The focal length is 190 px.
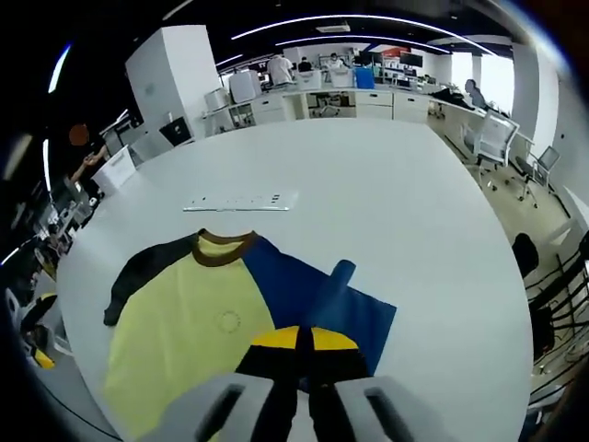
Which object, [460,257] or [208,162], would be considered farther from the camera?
[208,162]

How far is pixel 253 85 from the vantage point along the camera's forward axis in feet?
5.33

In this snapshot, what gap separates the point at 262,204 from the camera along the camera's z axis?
1.232 ft

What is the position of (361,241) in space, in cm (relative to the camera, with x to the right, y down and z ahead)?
(8.8, 0.7, 28.3)

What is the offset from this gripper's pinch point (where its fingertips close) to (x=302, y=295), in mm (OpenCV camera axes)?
(-12, 17, 108)

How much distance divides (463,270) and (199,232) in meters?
0.47

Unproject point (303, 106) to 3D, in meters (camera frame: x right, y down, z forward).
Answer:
(0.009, -1.889, 2.340)

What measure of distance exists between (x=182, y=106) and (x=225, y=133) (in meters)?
1.86

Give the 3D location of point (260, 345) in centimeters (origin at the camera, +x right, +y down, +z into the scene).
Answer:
(-2.0, 5.2, 8.1)

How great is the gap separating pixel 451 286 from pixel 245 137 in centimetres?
83.2

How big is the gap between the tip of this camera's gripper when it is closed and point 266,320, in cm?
11.6

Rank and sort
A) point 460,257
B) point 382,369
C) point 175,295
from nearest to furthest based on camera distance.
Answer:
point 382,369
point 460,257
point 175,295

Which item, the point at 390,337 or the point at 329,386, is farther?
the point at 390,337

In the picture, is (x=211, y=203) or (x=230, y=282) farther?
(x=211, y=203)

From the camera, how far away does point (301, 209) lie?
1.148ft

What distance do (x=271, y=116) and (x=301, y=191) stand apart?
1970 mm

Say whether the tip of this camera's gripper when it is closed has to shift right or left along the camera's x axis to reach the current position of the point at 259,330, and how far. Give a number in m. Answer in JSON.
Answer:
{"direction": "left", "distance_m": 0.063}

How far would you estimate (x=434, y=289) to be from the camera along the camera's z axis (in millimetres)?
210

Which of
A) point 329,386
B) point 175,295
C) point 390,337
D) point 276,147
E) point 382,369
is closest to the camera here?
point 329,386

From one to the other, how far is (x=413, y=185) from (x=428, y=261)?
191mm

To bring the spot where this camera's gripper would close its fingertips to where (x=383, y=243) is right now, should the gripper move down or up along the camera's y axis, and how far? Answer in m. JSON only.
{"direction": "up", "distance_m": 0.046}

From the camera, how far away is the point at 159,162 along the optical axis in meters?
0.85

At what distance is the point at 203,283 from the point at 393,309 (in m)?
0.27

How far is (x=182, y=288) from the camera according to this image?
268mm

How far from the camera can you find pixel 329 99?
11.280 feet

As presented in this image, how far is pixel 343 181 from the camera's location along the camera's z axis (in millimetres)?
388

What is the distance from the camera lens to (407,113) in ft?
4.92
